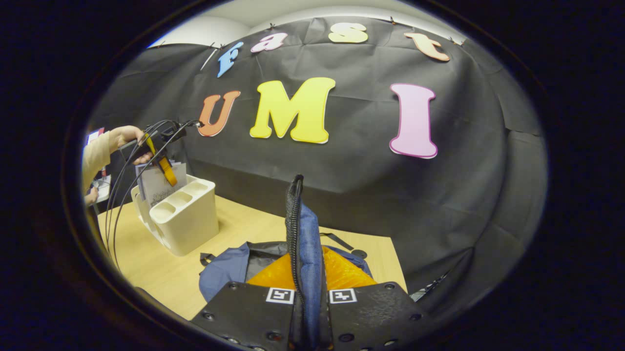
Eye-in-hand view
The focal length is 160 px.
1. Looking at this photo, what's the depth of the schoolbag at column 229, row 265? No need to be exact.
28 cm.
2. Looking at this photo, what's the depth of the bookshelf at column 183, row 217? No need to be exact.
28 cm.
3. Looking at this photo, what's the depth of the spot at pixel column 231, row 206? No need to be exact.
64 cm.
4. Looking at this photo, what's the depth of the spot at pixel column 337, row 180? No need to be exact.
53 cm.
